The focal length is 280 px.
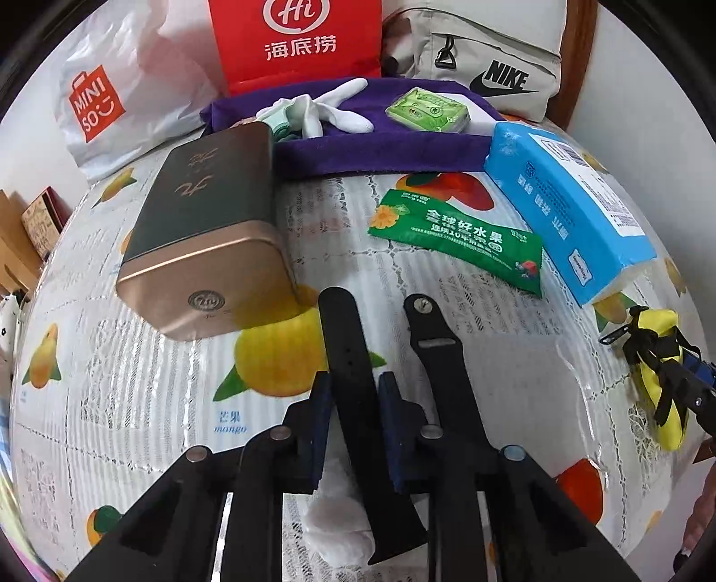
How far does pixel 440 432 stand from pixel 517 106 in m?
0.520

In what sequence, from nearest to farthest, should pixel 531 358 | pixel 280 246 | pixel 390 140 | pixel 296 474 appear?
pixel 296 474
pixel 280 246
pixel 531 358
pixel 390 140

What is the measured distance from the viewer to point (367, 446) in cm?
10.6

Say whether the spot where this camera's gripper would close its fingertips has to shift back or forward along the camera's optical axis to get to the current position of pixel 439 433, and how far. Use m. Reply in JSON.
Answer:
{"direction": "back", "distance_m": 0.055}

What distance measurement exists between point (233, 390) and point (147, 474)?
2.99 inches

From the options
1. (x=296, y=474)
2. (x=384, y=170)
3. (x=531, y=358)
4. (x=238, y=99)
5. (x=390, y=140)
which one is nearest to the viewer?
(x=296, y=474)

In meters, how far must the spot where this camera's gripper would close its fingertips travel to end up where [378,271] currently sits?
0.065

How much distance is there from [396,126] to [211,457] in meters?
0.312

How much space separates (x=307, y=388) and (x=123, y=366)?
0.122m

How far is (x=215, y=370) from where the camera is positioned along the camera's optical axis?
128 mm

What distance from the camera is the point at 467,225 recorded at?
0.175 m

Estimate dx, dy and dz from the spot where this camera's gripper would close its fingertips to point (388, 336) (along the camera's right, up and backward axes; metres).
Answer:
(0.018, 0.022, -0.008)

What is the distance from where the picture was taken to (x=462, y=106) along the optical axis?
19.5 centimetres

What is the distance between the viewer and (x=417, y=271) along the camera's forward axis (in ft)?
0.520

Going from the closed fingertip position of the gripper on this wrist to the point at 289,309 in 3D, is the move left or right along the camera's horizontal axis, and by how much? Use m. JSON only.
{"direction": "left", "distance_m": 0.032}

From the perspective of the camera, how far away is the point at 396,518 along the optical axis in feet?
0.283

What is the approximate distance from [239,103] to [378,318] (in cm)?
33.7

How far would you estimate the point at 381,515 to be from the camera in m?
0.087

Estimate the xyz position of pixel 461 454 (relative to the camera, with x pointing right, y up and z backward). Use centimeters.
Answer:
(3.0, -4.0, -6.5)

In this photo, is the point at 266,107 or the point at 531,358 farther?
the point at 266,107

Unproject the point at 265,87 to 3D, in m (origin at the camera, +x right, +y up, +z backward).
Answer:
(-0.125, 0.318, -0.279)

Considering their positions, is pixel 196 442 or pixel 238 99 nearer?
pixel 196 442

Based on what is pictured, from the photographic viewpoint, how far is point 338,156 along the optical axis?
18.2cm

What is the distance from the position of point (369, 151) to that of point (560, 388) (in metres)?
0.206

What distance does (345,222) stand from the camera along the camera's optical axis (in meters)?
0.177

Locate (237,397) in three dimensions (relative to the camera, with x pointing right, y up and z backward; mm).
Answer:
(-57, -42, -122)

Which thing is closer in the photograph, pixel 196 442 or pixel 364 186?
pixel 196 442
